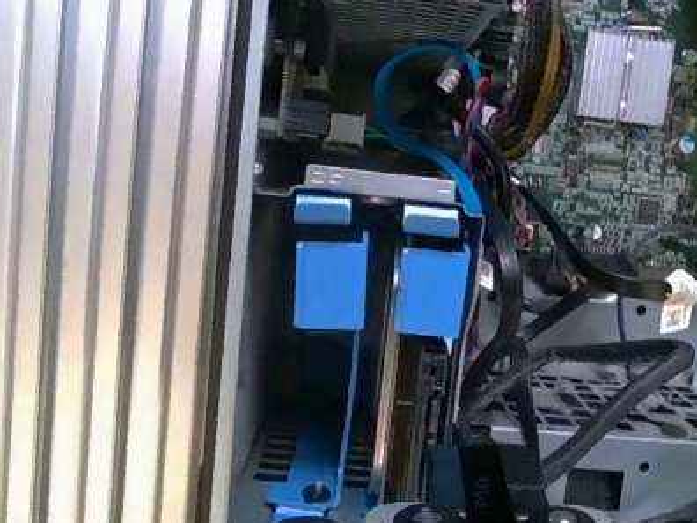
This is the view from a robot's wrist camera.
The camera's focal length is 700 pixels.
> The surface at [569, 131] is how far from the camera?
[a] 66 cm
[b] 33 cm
[b]
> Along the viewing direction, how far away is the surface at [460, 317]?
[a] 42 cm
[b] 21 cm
[b]
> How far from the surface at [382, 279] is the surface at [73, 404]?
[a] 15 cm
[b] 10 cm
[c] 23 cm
[c]
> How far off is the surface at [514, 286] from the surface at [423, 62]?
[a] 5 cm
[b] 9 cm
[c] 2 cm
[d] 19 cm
[b]
